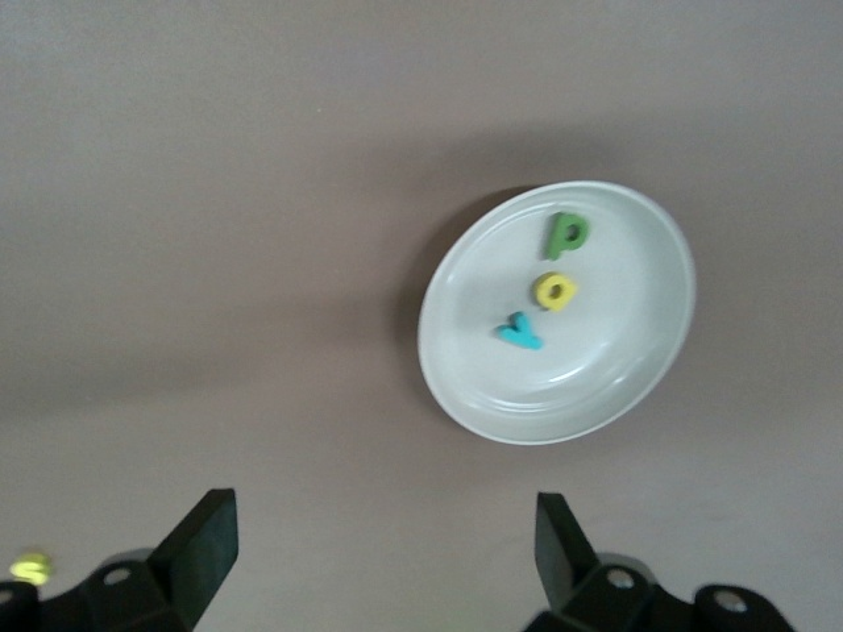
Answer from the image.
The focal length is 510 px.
In the plane normal to the approach direction, the tool must move to align with the beige plate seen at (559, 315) by 111 millimetres right and 37 millimetres up.
Looking down the gripper's axis, the fingertips are behind the beige plate by 214 millimetres.
